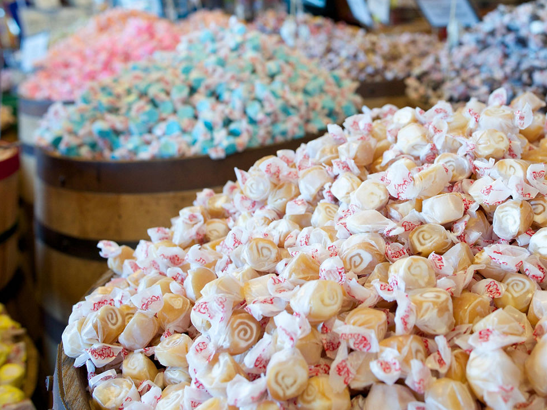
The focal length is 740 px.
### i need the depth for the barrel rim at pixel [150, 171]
108.4 cm

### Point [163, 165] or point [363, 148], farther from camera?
Point [163, 165]

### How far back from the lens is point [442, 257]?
74.0 cm

